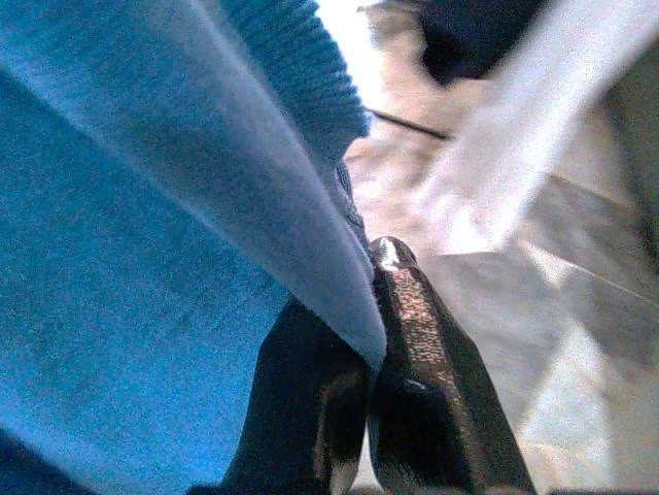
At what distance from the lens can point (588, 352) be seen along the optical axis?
861 mm

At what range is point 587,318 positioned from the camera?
905 millimetres

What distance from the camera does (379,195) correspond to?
986 millimetres

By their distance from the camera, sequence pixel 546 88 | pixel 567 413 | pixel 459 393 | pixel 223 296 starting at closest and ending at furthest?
1. pixel 459 393
2. pixel 223 296
3. pixel 546 88
4. pixel 567 413

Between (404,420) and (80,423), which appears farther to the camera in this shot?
(80,423)

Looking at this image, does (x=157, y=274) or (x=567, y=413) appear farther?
(x=567, y=413)

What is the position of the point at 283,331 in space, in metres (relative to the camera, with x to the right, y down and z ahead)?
(-0.007, 0.014, 0.064)

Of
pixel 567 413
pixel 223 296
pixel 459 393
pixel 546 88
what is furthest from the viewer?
pixel 567 413

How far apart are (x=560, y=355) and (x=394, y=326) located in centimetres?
93.2

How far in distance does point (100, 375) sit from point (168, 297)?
0.092ft

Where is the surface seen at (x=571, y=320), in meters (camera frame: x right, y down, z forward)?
(0.521, 0.165, 0.894)

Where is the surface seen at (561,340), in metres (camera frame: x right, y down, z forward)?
(0.482, 0.203, 0.865)

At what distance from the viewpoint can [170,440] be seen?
0.107 meters

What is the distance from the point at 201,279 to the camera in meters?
0.093

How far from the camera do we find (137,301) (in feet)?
0.311

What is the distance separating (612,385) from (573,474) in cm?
21.1

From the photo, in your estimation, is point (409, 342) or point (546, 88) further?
point (546, 88)

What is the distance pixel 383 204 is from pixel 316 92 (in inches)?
35.76

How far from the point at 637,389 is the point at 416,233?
0.541m

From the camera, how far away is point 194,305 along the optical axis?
0.095m

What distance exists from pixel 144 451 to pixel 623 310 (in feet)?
3.573

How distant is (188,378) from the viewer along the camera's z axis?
0.328ft

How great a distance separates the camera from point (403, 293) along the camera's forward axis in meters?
0.069
